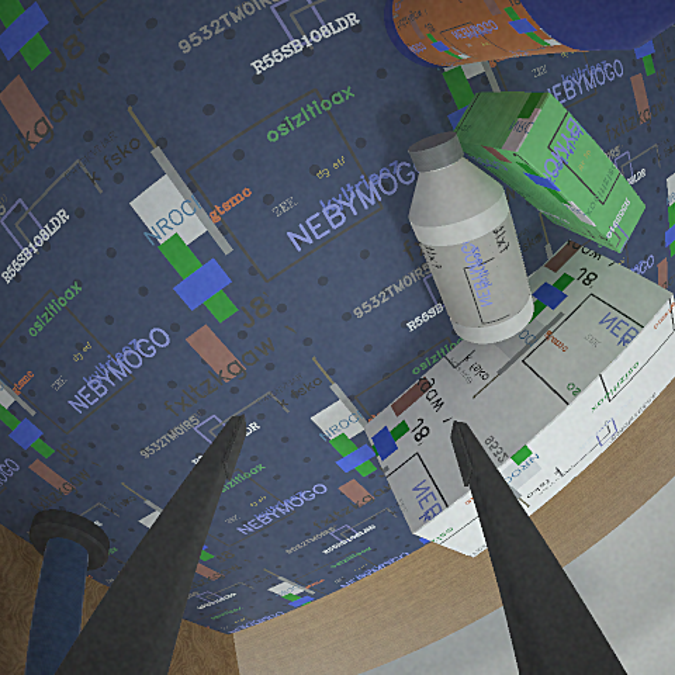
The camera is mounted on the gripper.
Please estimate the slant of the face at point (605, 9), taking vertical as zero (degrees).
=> 26°
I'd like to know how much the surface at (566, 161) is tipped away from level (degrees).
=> 0°
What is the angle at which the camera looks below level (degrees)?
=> 58°
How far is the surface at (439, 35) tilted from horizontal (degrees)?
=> 90°
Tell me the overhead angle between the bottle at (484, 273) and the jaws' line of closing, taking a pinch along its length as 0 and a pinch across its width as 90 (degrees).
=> 62°
